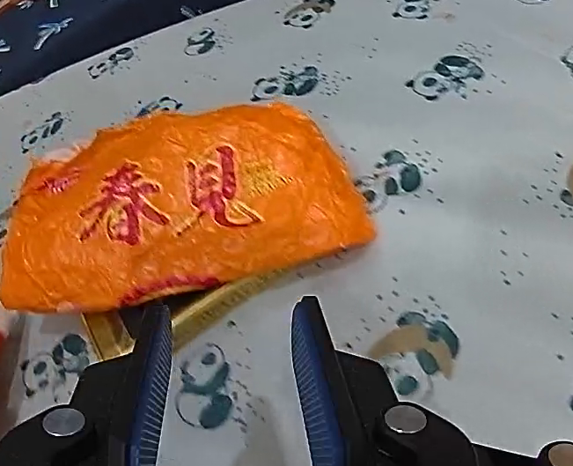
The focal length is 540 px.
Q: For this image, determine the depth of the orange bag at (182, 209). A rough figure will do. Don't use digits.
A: Nineteen centimetres.
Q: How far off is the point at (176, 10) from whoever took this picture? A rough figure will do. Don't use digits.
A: Fifty-three centimetres.
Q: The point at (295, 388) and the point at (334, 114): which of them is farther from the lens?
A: The point at (334, 114).
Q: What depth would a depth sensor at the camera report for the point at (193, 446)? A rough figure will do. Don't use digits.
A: Seventeen centimetres.
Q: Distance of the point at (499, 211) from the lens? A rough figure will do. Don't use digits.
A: Nineteen centimetres.
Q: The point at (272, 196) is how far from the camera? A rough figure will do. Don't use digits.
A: Nineteen centimetres.
